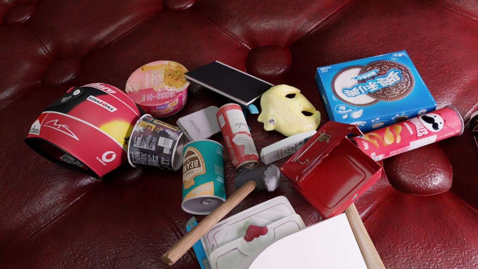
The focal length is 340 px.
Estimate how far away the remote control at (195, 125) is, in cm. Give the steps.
Edge pixels: (177, 124), (218, 108)
Real size across the view ≈ 11.3 cm
Size in pixels = sqrt((218 - 177)^2 + (124 - 108)^2) = 44 px
Distance = focal length * real size / size in pixels = 340 * 11.3 / 44 = 87.3 cm
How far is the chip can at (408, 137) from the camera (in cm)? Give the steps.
Edge pixels: (362, 150), (462, 118)
Real size across the view ≈ 23.8 cm
Size in pixels = sqrt((462 - 362)^2 + (150 - 118)^2) = 105 px
Distance = focal length * real size / size in pixels = 340 * 23.8 / 105 = 77.1 cm
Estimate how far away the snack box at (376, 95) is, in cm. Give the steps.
Edge pixels: (323, 104), (424, 83)
Real size across the view ≈ 26.1 cm
Size in pixels = sqrt((424 - 323)^2 + (104 - 83)^2) = 103 px
Distance = focal length * real size / size in pixels = 340 * 26.1 / 103 = 86.2 cm
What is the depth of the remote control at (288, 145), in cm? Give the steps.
Edge pixels: (260, 156), (316, 132)
Real size across the view ≈ 14.8 cm
Size in pixels = sqrt((316 - 260)^2 + (156 - 132)^2) = 61 px
Distance = focal length * real size / size in pixels = 340 * 14.8 / 61 = 82.5 cm
